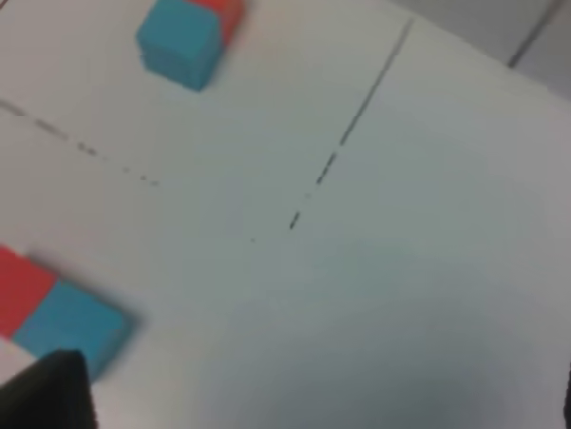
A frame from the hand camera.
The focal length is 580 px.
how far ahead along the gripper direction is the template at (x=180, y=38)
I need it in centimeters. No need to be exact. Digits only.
30
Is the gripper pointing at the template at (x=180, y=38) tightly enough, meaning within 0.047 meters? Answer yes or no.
no
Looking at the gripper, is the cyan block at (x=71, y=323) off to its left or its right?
left
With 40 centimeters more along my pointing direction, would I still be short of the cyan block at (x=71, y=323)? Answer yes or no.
no
